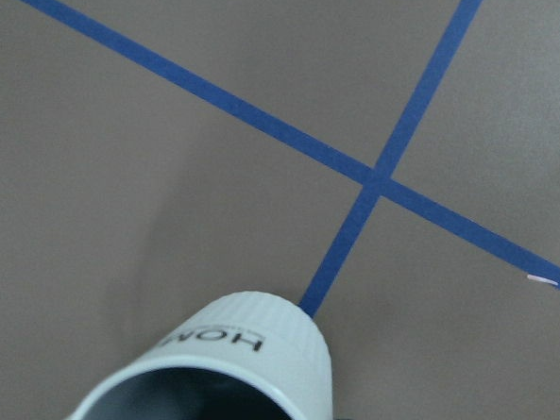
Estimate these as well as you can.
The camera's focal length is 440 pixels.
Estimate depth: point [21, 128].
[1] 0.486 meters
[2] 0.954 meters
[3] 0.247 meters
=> [3] 0.247 meters
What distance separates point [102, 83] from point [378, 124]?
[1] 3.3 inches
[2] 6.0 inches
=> [2] 6.0 inches
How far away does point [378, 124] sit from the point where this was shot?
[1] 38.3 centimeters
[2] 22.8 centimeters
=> [2] 22.8 centimeters
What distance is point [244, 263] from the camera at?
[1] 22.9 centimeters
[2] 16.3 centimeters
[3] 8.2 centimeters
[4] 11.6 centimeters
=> [1] 22.9 centimeters
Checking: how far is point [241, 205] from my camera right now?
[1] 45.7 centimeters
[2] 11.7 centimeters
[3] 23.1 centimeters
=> [3] 23.1 centimeters
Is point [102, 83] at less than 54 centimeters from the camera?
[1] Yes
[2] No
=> [1] Yes
